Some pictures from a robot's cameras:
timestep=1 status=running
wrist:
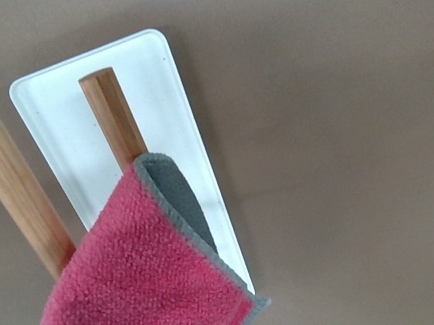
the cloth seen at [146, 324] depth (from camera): 5.8 inches.
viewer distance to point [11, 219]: 10.9 inches.
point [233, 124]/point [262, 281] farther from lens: Point [262, 281].
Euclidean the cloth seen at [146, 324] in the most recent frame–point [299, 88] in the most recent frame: 7.5 inches.
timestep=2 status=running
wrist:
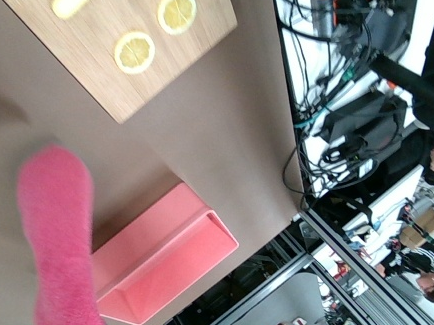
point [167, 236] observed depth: 31.2 inches.
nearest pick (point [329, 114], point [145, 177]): Point [145, 177].
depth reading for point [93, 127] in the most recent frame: 23.7 inches.
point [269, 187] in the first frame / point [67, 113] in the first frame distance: 6.1 inches.
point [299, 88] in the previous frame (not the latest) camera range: 10.8 inches.
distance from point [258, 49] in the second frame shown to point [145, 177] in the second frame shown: 12.5 inches.
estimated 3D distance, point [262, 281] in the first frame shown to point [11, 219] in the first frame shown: 8.4 inches.
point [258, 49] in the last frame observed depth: 28.5 inches.
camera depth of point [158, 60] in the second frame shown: 22.8 inches.
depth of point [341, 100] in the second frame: 40.5 inches.
